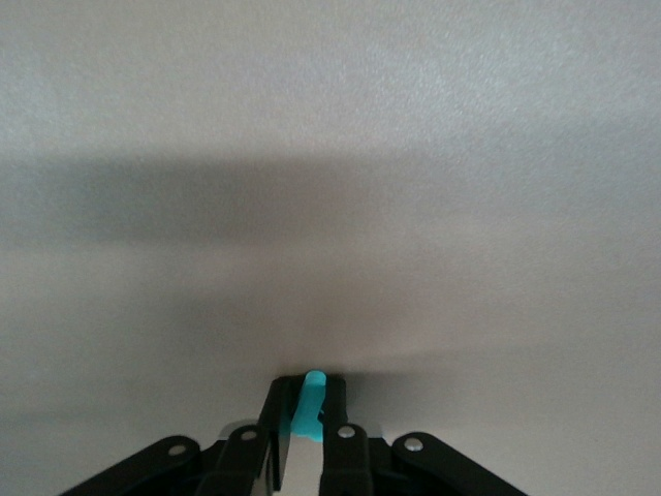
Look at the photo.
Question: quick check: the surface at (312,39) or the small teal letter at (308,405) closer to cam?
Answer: surface at (312,39)

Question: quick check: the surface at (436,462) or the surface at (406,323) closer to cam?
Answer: surface at (436,462)

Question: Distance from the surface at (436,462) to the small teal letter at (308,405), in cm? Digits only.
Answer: 5.7

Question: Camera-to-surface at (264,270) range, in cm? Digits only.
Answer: 14.5

